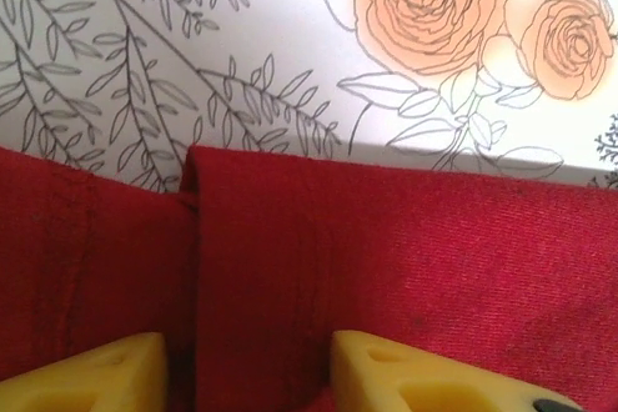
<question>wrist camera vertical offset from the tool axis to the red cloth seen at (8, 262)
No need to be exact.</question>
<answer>2 cm up</answer>
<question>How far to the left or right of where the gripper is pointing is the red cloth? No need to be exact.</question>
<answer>4 cm to the left</answer>
